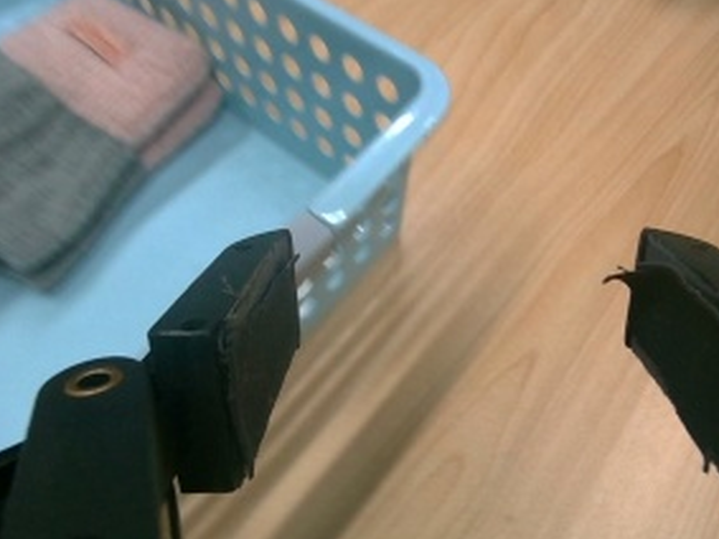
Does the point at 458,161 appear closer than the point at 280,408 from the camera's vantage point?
No

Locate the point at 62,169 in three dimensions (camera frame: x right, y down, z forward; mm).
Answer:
(-114, -39, 229)

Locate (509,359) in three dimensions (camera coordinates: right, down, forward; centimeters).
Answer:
(5.8, 3.5, 20.7)

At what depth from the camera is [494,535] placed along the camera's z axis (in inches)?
6.93

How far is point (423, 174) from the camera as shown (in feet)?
0.834

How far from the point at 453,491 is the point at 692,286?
13.0 centimetres

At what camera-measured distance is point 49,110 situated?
0.236m

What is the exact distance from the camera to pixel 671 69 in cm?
28.9

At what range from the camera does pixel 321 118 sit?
22.1 centimetres

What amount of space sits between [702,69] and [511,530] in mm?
269

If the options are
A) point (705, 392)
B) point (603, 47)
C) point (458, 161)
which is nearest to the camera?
point (705, 392)

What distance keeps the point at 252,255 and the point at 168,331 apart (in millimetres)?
24

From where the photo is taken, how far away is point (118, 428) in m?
0.064

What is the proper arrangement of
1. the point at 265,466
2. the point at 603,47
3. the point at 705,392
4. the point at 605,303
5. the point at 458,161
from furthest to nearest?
the point at 603,47, the point at 458,161, the point at 605,303, the point at 265,466, the point at 705,392

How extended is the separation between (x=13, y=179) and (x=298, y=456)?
151mm

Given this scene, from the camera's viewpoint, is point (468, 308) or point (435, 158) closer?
point (468, 308)

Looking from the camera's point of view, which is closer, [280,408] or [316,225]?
[316,225]

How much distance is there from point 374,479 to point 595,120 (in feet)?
0.669

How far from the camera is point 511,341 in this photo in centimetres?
21.1

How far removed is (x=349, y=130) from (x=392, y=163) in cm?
6.6

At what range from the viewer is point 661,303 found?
0.086m

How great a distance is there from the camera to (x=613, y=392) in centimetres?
19.8

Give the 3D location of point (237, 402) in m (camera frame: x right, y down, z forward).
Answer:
(-0.016, 0.017, 0.074)
